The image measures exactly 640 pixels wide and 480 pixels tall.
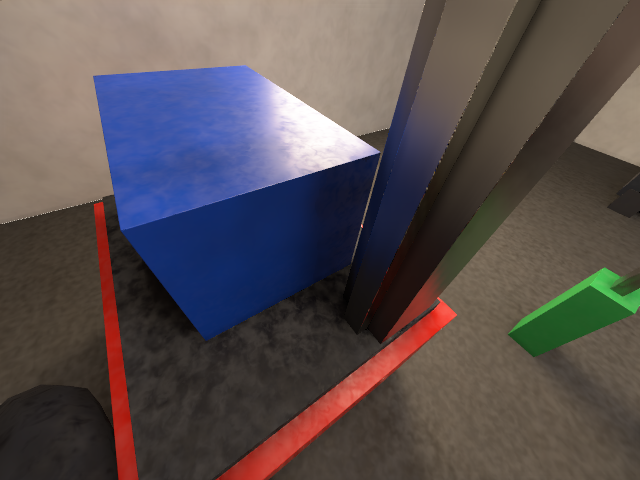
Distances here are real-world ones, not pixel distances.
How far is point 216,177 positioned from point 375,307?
0.57 m

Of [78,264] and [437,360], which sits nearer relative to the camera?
[437,360]

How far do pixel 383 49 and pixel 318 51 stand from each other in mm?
1082

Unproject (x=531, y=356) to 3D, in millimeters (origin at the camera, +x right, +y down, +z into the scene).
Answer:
(1560, 859, 1767)

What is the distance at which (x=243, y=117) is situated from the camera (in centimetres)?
77.6

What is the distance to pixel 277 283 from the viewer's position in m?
0.83

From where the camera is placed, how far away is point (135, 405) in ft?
2.22

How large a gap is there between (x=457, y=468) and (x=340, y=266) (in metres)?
1.36

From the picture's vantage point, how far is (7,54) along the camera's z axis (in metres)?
1.69

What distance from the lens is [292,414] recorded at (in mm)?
689

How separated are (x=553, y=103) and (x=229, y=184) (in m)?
0.53

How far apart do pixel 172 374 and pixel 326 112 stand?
140.65 inches

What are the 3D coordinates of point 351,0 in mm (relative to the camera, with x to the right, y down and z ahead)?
(355, -2697, 2698)

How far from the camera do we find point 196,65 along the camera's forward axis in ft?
7.58

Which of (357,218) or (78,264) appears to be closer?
(357,218)

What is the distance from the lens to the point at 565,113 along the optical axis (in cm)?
31.7

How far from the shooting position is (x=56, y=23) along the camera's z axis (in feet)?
5.66

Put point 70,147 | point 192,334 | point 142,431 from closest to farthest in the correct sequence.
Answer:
1. point 142,431
2. point 192,334
3. point 70,147

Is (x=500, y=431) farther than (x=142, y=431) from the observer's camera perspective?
Yes

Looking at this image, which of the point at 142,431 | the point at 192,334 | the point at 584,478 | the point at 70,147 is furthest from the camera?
the point at 70,147

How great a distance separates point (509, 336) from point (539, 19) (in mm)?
2251

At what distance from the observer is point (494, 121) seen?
32.5cm

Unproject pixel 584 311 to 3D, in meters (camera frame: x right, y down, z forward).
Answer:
(1.554, 0.420, 1.407)
